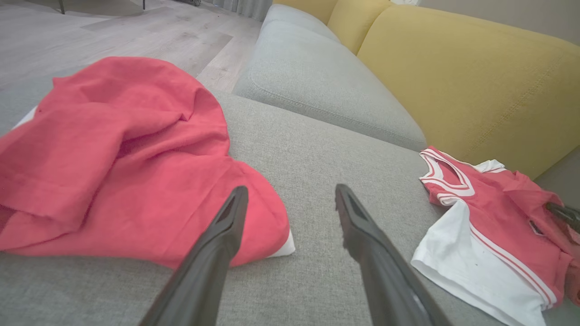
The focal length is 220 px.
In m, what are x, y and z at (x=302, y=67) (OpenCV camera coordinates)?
(0.034, -0.297, 0.620)

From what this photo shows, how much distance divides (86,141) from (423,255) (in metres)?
0.262

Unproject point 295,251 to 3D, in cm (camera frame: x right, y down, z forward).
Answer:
(0.4, 6.0, 16.8)

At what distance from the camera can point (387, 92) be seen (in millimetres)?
773

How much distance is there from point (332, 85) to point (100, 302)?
23.84 inches

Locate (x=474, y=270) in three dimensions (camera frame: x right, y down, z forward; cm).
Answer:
(17.9, 9.5, 20.7)

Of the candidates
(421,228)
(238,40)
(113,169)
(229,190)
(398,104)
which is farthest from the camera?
(238,40)

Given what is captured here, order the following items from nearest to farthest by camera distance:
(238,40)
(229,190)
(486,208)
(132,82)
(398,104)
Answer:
(229,190) → (132,82) → (486,208) → (398,104) → (238,40)

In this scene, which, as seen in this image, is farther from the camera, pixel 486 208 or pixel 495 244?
pixel 486 208

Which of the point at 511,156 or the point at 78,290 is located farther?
the point at 511,156

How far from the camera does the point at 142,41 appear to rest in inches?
50.36

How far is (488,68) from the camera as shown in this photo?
0.550 metres

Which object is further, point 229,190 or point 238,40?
point 238,40

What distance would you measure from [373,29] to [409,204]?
136.3 cm

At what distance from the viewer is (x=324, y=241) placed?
18.3 centimetres

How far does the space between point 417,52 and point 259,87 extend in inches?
27.76

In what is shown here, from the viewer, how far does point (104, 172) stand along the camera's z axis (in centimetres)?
11.9

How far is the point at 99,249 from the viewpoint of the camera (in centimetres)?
10.9

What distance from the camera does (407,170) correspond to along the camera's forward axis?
326 mm

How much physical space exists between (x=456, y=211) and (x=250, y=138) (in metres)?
0.235

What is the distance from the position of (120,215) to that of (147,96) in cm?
14.0

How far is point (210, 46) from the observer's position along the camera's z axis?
1610 mm

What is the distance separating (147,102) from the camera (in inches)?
8.13
